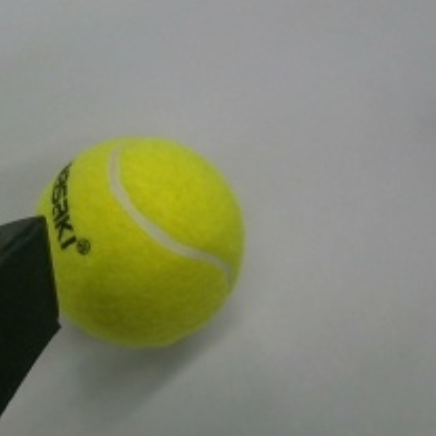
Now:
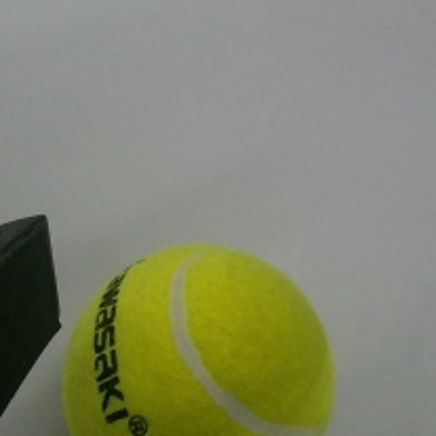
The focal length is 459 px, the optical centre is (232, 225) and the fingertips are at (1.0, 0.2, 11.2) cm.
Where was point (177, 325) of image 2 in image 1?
[113, 182]
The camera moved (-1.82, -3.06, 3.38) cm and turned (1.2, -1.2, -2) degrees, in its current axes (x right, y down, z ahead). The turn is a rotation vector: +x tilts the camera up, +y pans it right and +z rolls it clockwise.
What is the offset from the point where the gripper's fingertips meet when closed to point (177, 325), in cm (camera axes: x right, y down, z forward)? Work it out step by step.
Match in image 1: (113, 182)
Lens distortion: small
With the camera's turn undone = (113, 182) rotated by (-1.2, 1.2, 2) degrees = (125, 188)
Disparity in y = 188 - 325 = -137 px
Pixels from centre = 188 - 225 = -37 px
Depth = (focal length * move down - pixels from centre * move ahead) / disparity = (459 * (-3.06) - (-37) * 3.38) / (-137) = (-1404.54 - (-125.06)) / (-137) = -1279.48 / (-137) = 9.3 cm
Right of the camera = (x - centre x) * depth / focal length = (177 - 232) * 9.3 / 459 = -1.1 cm
Down from the camera = (y - centre y) * depth / focal length = (325 - 225) * 9.3 / 459 = 2.0 cm
Offset = (right, down, depth) - fingertips = (-1.1, 2.0, 9.3) - (1.0, 0.2, 11.2) = (-2.1, 1.8, -1.9) cm
Between the fingers? maybe
